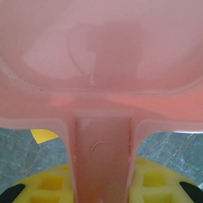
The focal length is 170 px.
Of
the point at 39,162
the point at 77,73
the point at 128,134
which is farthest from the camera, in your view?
the point at 39,162

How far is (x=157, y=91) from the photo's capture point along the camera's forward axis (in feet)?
0.27

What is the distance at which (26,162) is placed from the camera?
23.1 centimetres

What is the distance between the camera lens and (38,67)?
8.3 cm

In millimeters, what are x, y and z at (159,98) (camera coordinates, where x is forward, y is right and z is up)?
(79, 28, 2)

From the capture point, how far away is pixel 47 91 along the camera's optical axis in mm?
82

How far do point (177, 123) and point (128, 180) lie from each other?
2.9cm

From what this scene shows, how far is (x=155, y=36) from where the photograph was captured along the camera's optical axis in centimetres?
7.8

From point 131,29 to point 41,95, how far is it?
0.05 meters

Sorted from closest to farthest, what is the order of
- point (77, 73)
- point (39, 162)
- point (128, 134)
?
point (128, 134), point (77, 73), point (39, 162)

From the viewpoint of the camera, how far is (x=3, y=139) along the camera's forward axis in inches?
8.81

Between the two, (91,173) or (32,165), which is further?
(32,165)

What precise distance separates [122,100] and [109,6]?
4.3 cm

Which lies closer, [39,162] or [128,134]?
[128,134]

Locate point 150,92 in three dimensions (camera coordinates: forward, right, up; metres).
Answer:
(0.084, 0.025, 0.005)

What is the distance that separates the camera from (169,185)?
0.06 meters

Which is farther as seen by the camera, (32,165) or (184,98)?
(32,165)

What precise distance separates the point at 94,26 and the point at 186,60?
0.154 feet

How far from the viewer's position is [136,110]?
0.07m

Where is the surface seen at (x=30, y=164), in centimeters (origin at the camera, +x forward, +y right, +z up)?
(23.2, -10.0, -8.9)

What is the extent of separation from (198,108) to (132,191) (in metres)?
0.04

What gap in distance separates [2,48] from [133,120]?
0.238 ft

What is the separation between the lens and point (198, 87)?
0.08 meters
